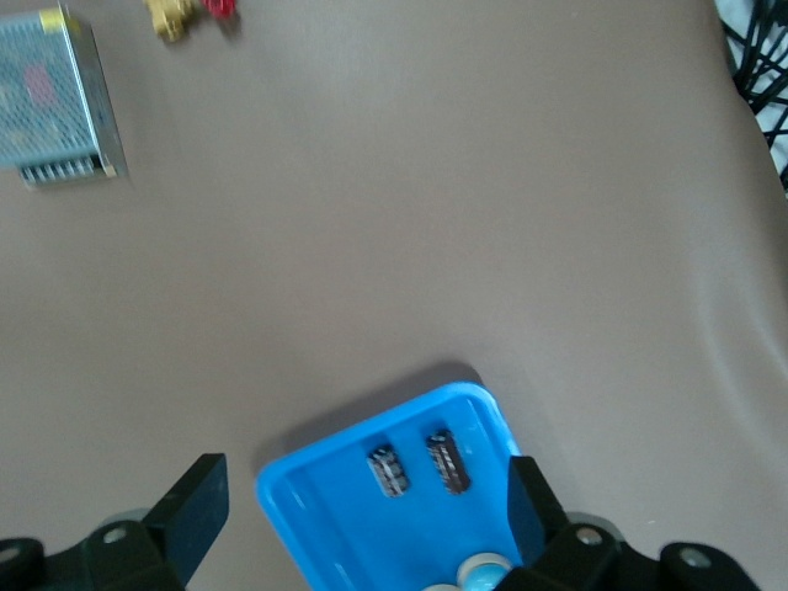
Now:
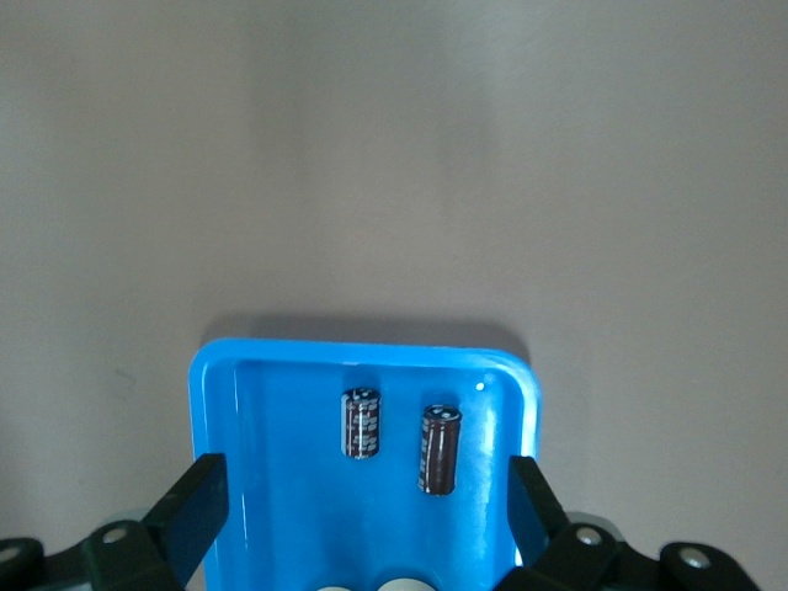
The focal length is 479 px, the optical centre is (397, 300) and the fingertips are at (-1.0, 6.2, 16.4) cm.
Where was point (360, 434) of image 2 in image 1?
[392, 479]
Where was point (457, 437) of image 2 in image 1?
[456, 449]
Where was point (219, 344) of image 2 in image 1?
[268, 468]
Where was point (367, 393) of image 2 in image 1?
[383, 450]
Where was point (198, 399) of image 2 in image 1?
[273, 512]
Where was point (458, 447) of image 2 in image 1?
[460, 454]
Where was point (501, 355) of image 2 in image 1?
[458, 383]
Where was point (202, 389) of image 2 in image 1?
[271, 504]
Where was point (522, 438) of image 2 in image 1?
[499, 430]
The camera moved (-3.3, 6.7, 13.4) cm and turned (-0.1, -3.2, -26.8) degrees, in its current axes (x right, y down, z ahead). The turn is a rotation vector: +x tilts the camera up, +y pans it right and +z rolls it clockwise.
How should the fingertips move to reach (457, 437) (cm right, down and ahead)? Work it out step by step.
Same point in image 1: (456, 449)
Lens distortion: small
Without the rotation = (456, 449) rotated by (0.1, 3.2, 26.8) degrees = (408, 466)
Shift in x = 408 - 457 = -49 px
Pixels from centre = 408 - 397 = 11 px
Depth = (focal length * move right - pixels from centre * move ahead) / shift = (479 * (-3.3) - 11 * 13.4) / (-49) = (-1580.7 - 147.4) / (-49) = -1728.1 / (-49) = 35.3 cm
Right of the camera = (x - centre x) * depth / focal length = (457 - 397) * 35.3 / 479 = 4.4 cm
Down from the camera = (y - centre y) * depth / focal length = (437 - 300) * 35.3 / 479 = 10.1 cm
Offset = (right, down, depth) - fingertips = (4.4, 10.1, 35.3) - (-1.0, 6.2, 16.4) = (5.4, 3.9, 18.9) cm
Between the fingers? no
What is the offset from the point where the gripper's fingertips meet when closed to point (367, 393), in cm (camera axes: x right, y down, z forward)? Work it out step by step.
Same point in image 1: (383, 450)
Lens distortion: small
Without the rotation = (383, 450) rotated by (0.1, 3.2, 26.8) degrees = (343, 432)
Shift in y = 432 - 393 = 39 px
Pixels from centre = 432 - 300 = 132 px
Depth = (focal length * move down - pixels from centre * move ahead) / shift = (479 * 6.7 - 132 * 13.4) / 39 = (3209.3 - 1768.8) / 39 = 1440.5 / 39 = 36.9 cm
Right of the camera = (x - centre x) * depth / focal length = (367 - 397) * 36.9 / 479 = -2.3 cm
Down from the camera = (y - centre y) * depth / focal length = (393 - 300) * 36.9 / 479 = 7.2 cm
Offset = (right, down, depth) - fingertips = (-2.3, 7.2, 36.9) - (-1.0, 6.2, 16.4) = (-1.3, 1.0, 20.5) cm
Between the fingers? no
